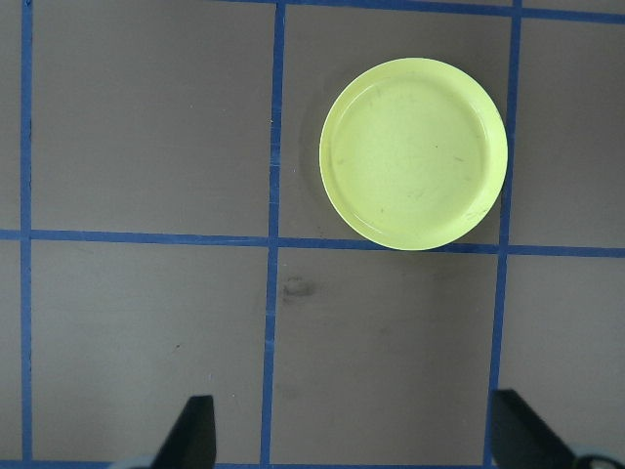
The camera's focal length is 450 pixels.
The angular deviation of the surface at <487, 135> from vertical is 62 deg.
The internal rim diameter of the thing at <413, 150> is 17.3 cm.
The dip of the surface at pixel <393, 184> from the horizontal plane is 1 deg.
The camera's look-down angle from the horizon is 85 deg.
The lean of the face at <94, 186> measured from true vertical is 90 deg.
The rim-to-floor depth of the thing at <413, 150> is 1.2 cm.
